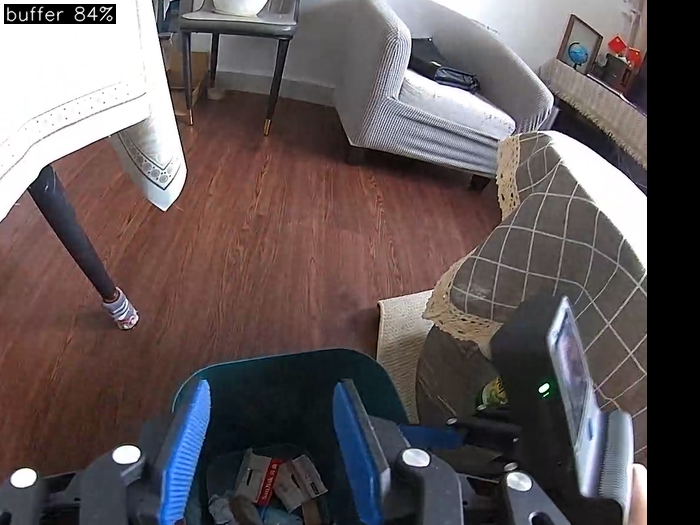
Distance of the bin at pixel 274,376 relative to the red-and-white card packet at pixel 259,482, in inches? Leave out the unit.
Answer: 8.7
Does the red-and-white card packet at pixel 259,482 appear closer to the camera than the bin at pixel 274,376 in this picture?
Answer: No
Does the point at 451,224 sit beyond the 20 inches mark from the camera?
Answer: Yes
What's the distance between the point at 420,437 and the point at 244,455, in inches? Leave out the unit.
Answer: 14.6
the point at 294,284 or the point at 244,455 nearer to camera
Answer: point at 244,455
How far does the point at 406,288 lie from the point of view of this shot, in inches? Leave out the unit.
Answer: 34.7
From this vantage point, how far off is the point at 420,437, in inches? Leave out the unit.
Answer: 9.2
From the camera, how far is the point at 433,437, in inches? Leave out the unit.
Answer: 8.9
